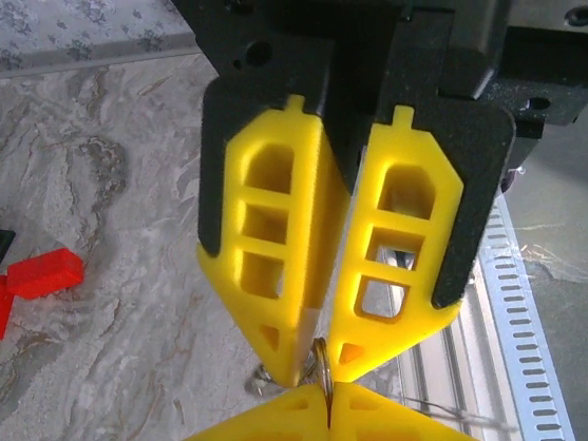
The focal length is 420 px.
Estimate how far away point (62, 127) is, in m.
0.53
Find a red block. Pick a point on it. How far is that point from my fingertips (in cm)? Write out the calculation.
Where the fingertips would meet: pixel (327, 409), depth ≈ 9.3 cm
Red block: pixel (38, 276), depth ≈ 40.2 cm
Ahead = object depth - fingertip depth = 40.2 - 9.3 = 30.9 cm
Right of the fingertips ≈ -27.9 cm
Down from the fingertips ≈ -1.2 cm
Straight-line distance = √(ahead² + right² + down²) = √(30.9² + (-27.9)² + (-1.2)²) = 41.6 cm
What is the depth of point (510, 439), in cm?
32.9
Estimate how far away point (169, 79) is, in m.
0.55
